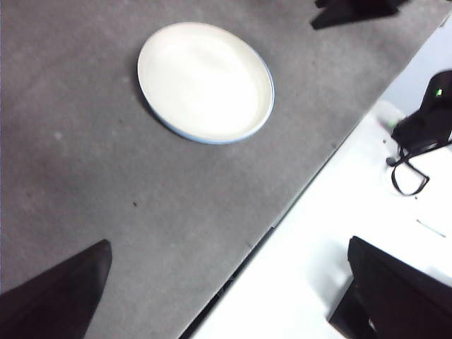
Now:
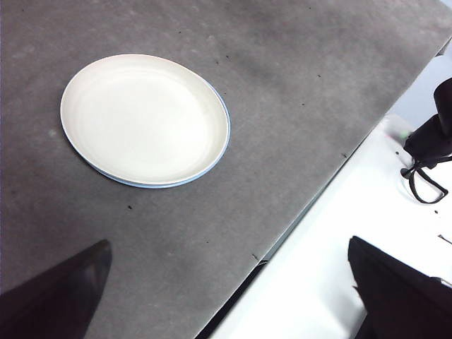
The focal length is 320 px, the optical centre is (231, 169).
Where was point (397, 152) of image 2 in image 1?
[384, 141]
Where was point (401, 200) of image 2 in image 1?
[384, 188]
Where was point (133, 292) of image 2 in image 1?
[142, 280]
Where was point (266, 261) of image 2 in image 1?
[258, 248]
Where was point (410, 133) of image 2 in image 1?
[398, 121]
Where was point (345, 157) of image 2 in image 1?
[334, 147]
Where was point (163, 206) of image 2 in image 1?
[165, 201]
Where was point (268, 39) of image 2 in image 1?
[264, 25]
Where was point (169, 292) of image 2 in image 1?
[173, 278]
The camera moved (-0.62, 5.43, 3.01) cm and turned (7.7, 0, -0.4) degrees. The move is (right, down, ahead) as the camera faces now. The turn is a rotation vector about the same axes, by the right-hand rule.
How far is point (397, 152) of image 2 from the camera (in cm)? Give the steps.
In image 1: (384, 141)
Lens distortion: small
Corrected for the turn = (384, 141) rotated by (-7.7, 0, 0.4) degrees = (384, 185)
Parallax in y = 185 - 152 = 33 px
Pixels from centre = 185 - 169 = 16 px
Depth = (focal length · move down - pixels from centre · move ahead) / parallax = (320 · 5.43 - 16 · 3.01) / 33 = (1737.6 - 48.16) / 33 = 1689.44 / 33 = 51.2 cm
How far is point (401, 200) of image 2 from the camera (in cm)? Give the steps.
In image 1: (384, 188)
Lens distortion: small
Corrected for the turn = (384, 188) rotated by (-7.7, 0, 0.4) degrees = (386, 233)
Parallax in y = 233 - 200 = 33 px
Pixels from centre = 233 - 169 = 64 px
Depth = (focal length · move down - pixels from centre · move ahead) / parallax = (320 · 5.43 - 64 · 3.01) / 33 = (1737.6 - 192.64) / 33 = 1544.96 / 33 = 46.8 cm
